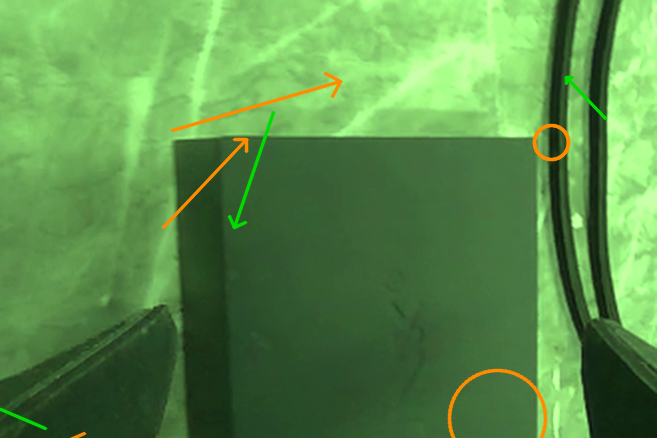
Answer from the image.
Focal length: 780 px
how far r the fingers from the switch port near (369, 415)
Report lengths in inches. ~1.9 in
